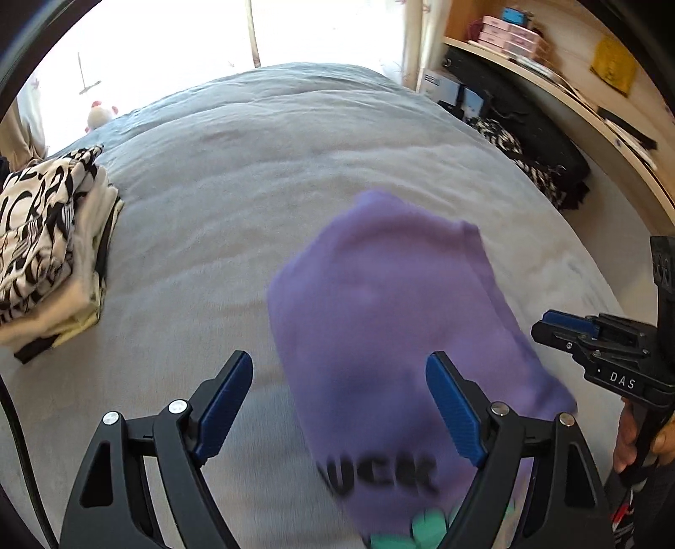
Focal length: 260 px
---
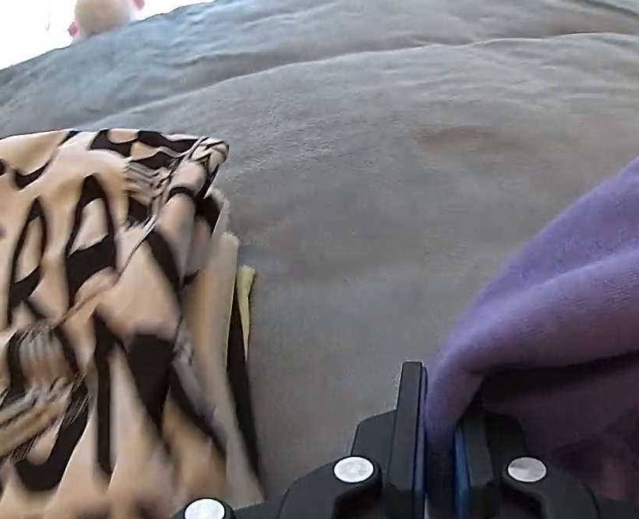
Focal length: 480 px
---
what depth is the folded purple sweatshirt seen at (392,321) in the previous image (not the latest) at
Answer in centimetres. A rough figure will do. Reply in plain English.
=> The depth is 17 cm.
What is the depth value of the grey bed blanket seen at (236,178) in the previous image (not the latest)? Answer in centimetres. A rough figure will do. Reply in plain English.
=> That's 34 cm.
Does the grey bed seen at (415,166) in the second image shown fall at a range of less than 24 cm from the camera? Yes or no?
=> no
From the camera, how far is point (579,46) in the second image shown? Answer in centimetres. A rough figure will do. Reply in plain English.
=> I'd estimate 53 cm.
